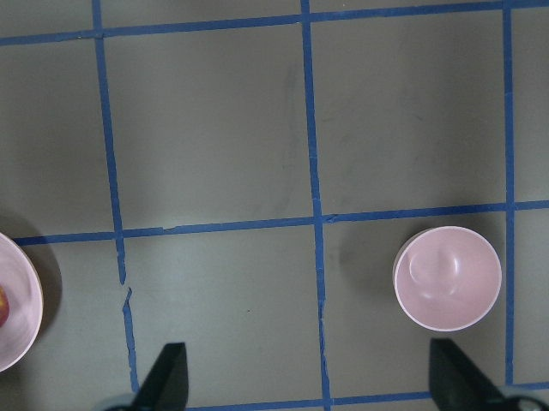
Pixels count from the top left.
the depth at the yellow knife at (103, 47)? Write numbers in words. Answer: Not visible
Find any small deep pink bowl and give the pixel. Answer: (446, 277)
